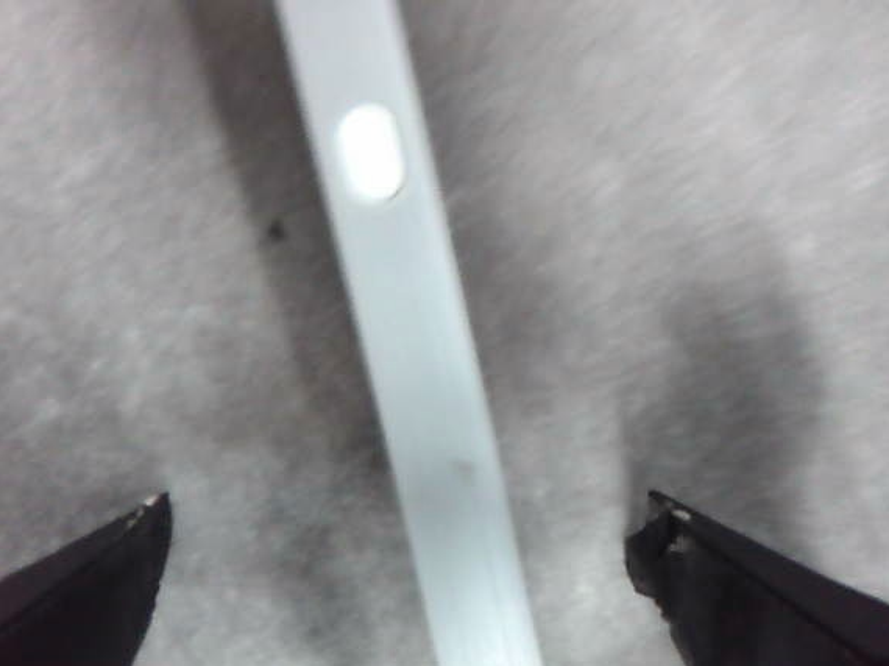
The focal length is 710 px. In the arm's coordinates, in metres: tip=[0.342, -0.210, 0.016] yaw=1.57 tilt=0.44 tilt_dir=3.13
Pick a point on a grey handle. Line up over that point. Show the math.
Grey handle: at (418, 423)
Spot straight below the gripper: (407, 518)
Offset right in the picture ≈ 0.002 m
Offset up in the picture ≈ 0.018 m
Picture right, in the arm's axes = (cos(yaw), sin(yaw)) = (cos(1.57), sin(1.57)) = (0.001, 1.000)
Picture up, in the arm's axes = (-sin(yaw), cos(yaw)) = (-1.000, 0.001)
Move = offset right × picture right + offset up × picture up = 0.002 × (0.001, 1.000) + 0.018 × (-1.000, 0.001) = (-0.018, 0.002) m
New position = tip + move = (0.342, -0.210) + (-0.018, 0.002) = (0.324, -0.208) m
Distance to move = √((-0.018)² + 0.002²) = 0.018 m
Lined up to begin with (within 0.02 m)? 0.018 < 0.02, so yes
